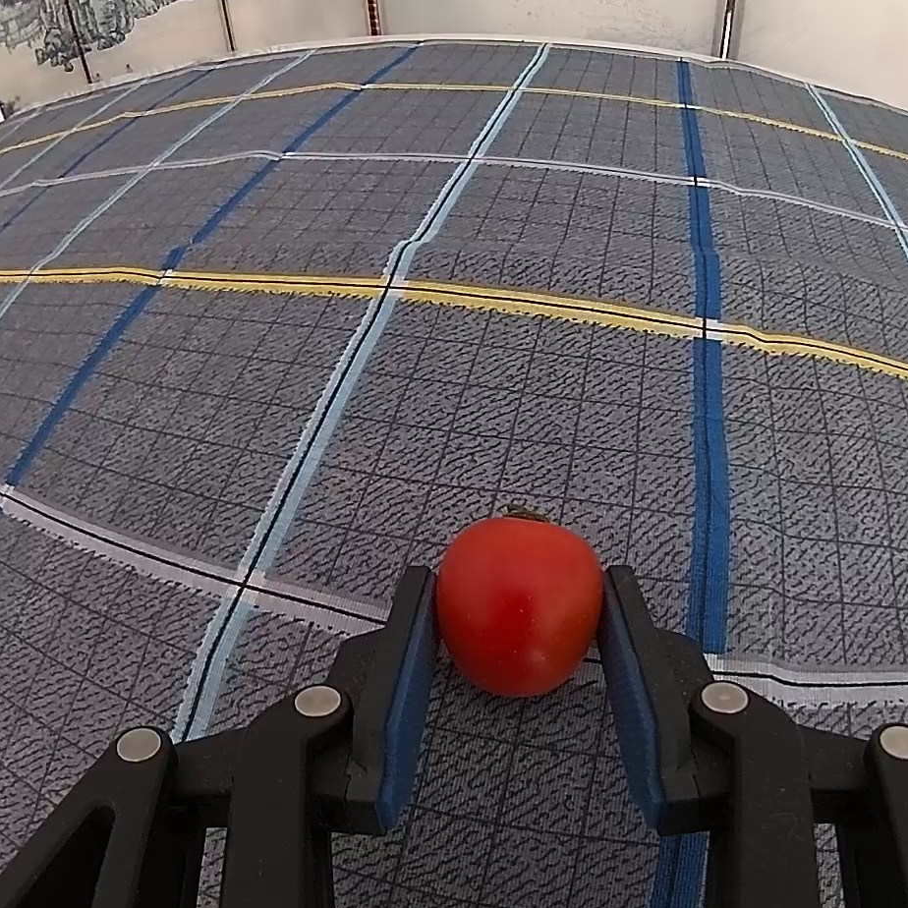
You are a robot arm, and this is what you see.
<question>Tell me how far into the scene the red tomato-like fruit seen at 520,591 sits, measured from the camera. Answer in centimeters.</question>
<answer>10.3 cm</answer>
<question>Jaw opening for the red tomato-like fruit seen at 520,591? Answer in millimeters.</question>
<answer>30 mm</answer>
